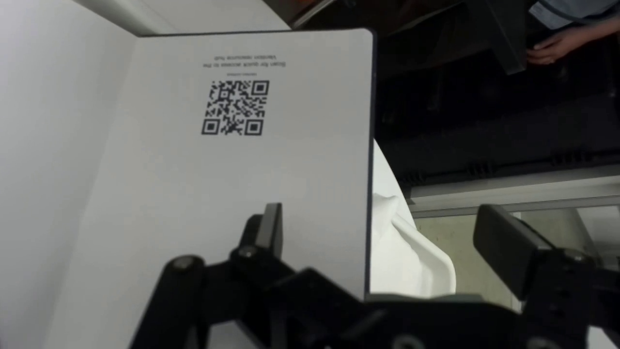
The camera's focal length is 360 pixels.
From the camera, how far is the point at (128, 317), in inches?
7.0 inches
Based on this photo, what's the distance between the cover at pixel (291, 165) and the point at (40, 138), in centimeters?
12.9 centimeters
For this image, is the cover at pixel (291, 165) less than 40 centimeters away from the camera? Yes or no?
yes
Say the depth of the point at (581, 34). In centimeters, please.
105.3 centimeters
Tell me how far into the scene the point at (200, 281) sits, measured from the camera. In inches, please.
4.0 inches
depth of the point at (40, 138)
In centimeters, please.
18.2 centimeters
